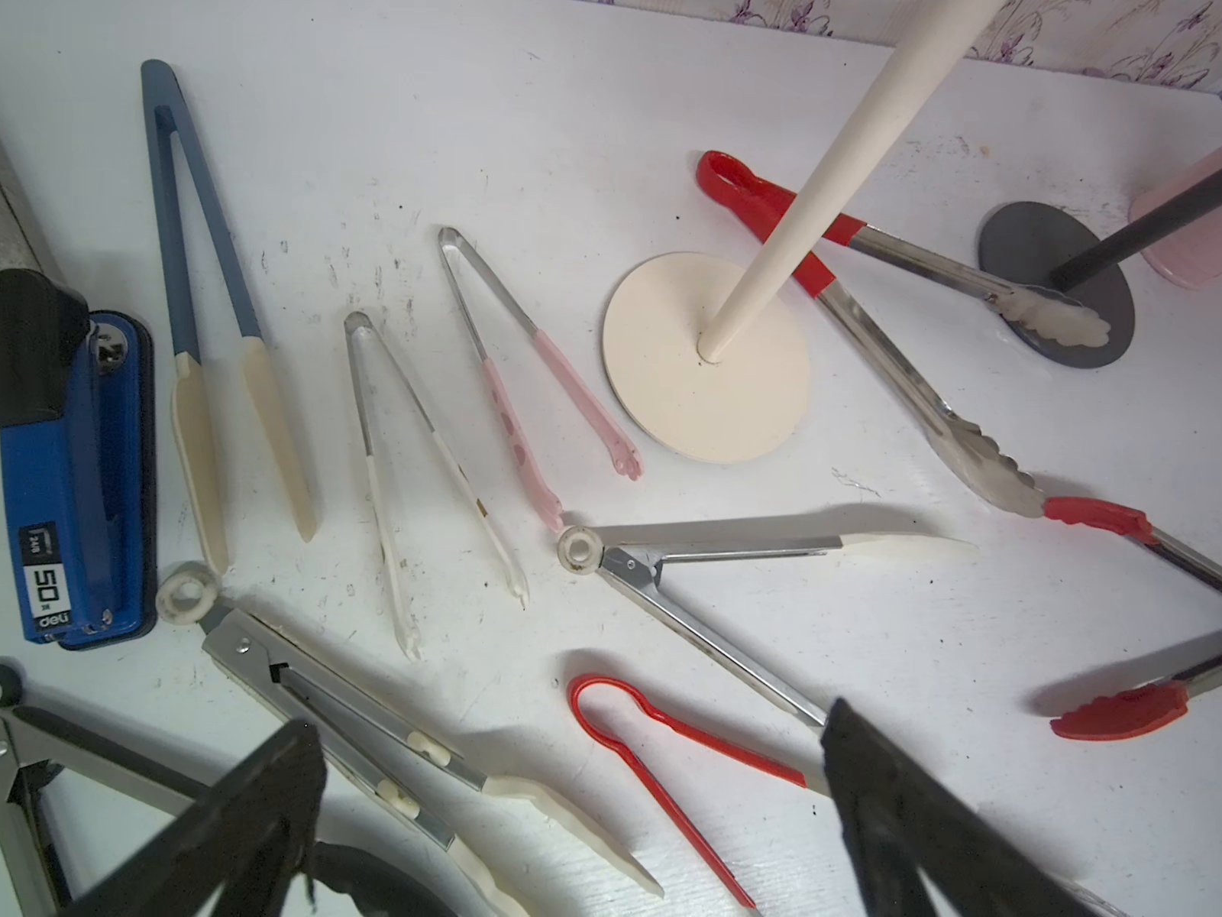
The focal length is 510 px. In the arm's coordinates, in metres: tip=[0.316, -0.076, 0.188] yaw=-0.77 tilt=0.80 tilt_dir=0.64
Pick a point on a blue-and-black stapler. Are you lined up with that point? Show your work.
Blue-and-black stapler: pixel (66, 476)
Where the gripper would land if lowered straight down: (519, 673)
Error right in the picture: about -0.190 m
Error up in the picture: about 0.076 m
Picture right, in the arm's axes = (cos(yaw), sin(yaw)) = (cos(-0.77), sin(-0.77)) = (0.718, -0.696)
Picture up, in the arm's axes = (-sin(yaw), cos(yaw)) = (0.696, 0.718)
Move = error right * picture right + error up * picture up = -0.190 * (0.718, -0.696) + 0.076 * (0.696, 0.718) = (-0.084, 0.187) m
Goal = tip + move = (0.316, -0.076) + (-0.084, 0.187) = (0.232, 0.111) m
Length of the move = sqrt((-0.084)^2 + 0.187^2) = 0.205 m
Lined up (within 0.02 m)? 0.205 >= 0.02, so no
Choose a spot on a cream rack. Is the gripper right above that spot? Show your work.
Cream rack: pixel (708, 364)
Where the gripper would land if lowered straight down: (519, 673)
Error right in the picture: about 0.114 m
Error up in the picture: about 0.170 m
Picture right, in the arm's axes = (cos(yaw), sin(yaw)) = (cos(-0.77), sin(-0.77)) = (0.718, -0.696)
Picture up, in the arm's axes = (-sin(yaw), cos(yaw)) = (0.696, 0.718)
Move = error right * picture right + error up * picture up = 0.114 * (0.718, -0.696) + 0.170 * (0.696, 0.718) = (0.200, 0.043) m
Goal = tip + move = (0.316, -0.076) + (0.200, 0.043) = (0.516, -0.033) m
Length of the move = sqrt(0.200^2 + 0.043^2) = 0.205 m
Lined up (within 0.02 m)? 0.205 >= 0.02, so no
